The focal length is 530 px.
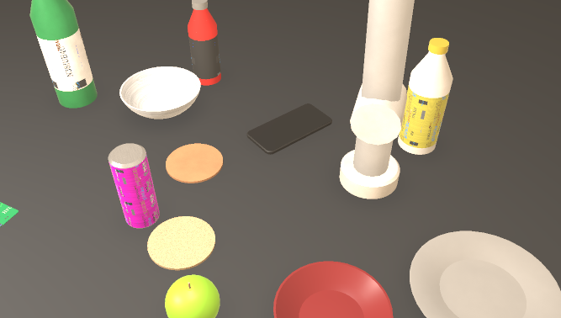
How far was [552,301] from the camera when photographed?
70.6 cm

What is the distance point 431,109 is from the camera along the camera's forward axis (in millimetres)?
885

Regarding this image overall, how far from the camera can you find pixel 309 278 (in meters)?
0.731

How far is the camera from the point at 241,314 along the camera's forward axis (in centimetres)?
70.5

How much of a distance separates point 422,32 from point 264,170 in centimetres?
61.2

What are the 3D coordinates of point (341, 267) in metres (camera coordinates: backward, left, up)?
(-0.736, -0.085, -0.152)

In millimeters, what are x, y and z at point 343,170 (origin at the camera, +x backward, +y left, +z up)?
(-870, -103, -19)

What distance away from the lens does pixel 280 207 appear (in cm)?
85.2

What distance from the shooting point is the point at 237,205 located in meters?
0.855

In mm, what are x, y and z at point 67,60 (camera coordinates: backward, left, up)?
(-987, 397, 184)

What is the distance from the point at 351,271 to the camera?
2.402 feet

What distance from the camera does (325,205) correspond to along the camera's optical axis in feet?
2.807

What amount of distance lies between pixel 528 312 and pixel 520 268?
0.069m

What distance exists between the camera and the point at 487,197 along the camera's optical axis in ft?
2.857
